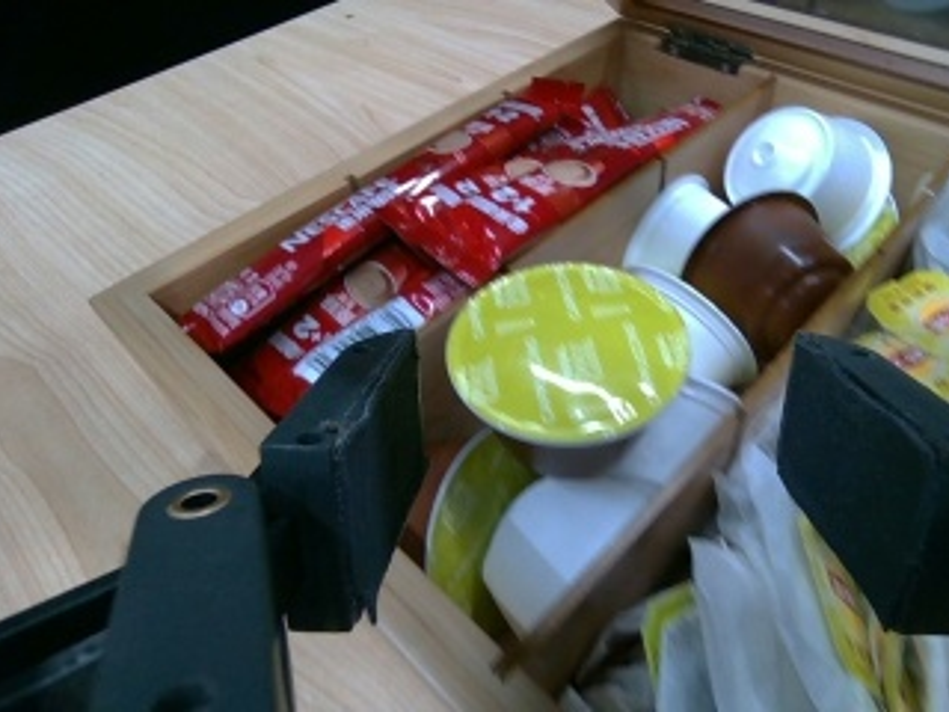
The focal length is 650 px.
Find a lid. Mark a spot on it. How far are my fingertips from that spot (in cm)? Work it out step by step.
Where the fingertips would meet: at (601, 393), depth ≈ 11.2 cm
Lid: at (567, 339), depth ≈ 14.0 cm
Ahead = object depth - fingertip depth = 14.0 - 11.2 = 2.8 cm
Right of the fingertips ≈ -0.5 cm
Down from the fingertips ≈ -1.0 cm
Total distance = sqrt(ahead^2 + right^2 + down^2) = sqrt(2.8^2 + (-0.5)^2 + (-1.0)^2) = 3.0 cm
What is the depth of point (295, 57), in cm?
43.5
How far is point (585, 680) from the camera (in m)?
0.121
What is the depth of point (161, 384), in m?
0.150
